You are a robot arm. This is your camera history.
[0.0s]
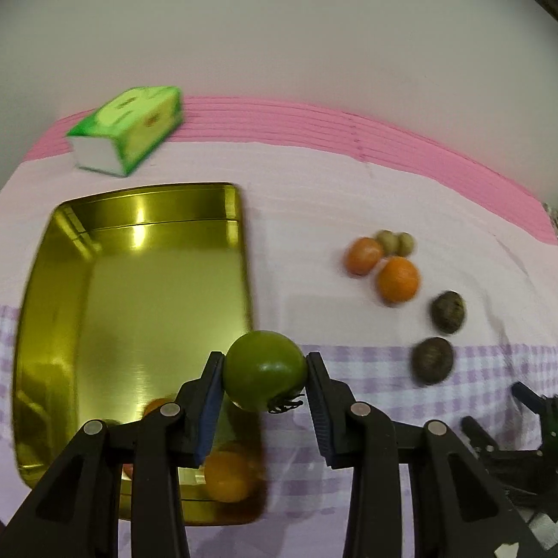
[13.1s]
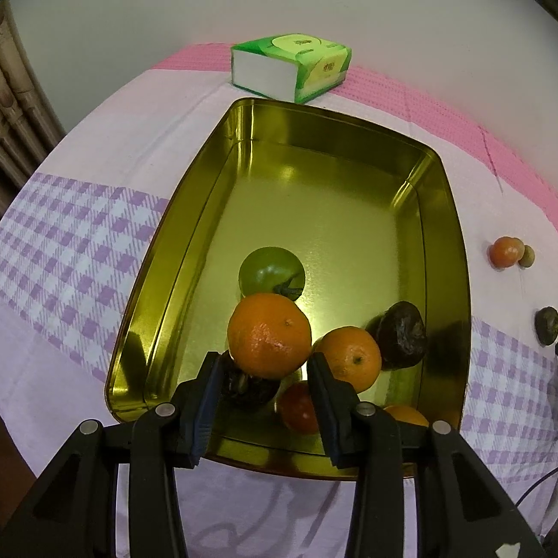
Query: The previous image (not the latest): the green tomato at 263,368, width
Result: About 0.035 meters.
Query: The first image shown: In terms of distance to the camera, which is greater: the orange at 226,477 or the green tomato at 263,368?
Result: Probably the orange.
